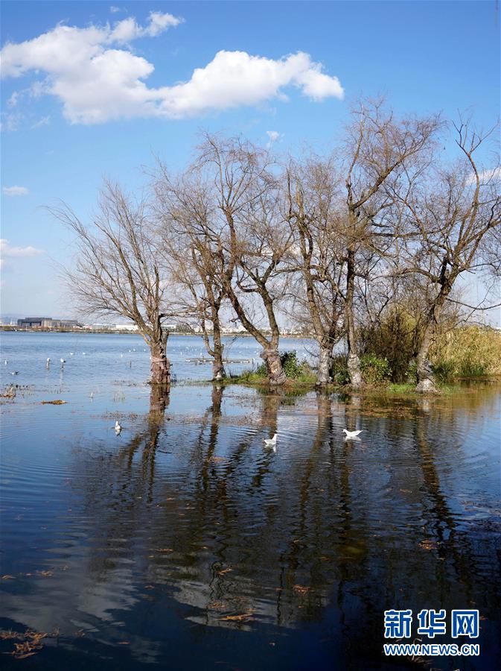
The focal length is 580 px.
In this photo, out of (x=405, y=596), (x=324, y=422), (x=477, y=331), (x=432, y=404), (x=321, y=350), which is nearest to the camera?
(x=405, y=596)

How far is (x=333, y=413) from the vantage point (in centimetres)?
2078

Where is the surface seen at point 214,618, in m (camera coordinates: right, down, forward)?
(-0.36, 2.83, 5.78)

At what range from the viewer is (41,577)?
661 cm

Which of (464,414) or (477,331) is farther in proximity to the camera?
(477,331)

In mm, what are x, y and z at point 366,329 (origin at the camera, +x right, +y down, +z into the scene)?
(6440, -310, 32031)

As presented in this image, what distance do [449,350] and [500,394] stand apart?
29.2ft

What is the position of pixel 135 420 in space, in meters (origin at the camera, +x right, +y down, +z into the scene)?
(-3.65, 2.70, 18.28)

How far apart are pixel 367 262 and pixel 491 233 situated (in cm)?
580

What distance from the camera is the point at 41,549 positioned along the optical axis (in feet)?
24.5

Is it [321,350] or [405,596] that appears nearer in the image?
[405,596]

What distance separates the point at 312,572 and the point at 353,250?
70.3 ft

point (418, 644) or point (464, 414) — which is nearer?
point (418, 644)

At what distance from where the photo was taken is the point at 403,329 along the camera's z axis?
3284 cm

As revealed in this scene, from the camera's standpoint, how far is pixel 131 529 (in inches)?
326

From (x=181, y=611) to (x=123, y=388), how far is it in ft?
76.5

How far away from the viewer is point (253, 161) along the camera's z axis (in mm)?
28188

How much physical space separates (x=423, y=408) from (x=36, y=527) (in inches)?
676

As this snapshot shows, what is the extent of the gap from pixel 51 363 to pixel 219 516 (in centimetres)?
4132

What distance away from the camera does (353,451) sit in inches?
555

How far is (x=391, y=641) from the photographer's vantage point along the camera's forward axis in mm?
5523

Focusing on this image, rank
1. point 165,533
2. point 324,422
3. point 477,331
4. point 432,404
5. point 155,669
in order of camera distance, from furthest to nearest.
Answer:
point 477,331, point 432,404, point 324,422, point 165,533, point 155,669

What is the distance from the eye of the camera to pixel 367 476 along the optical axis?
11727 mm
